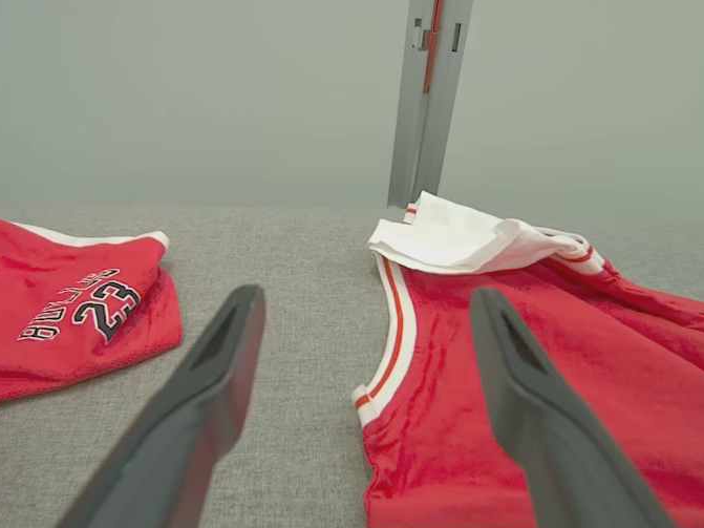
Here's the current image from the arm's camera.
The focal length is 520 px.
[INFO] depth to the point at (x=69, y=414): 230 millimeters
[INFO] the point at (x=642, y=449) z distance from camera: 219 millimeters
[INFO] camera-to-point at (x=45, y=34) distance: 615 millimeters
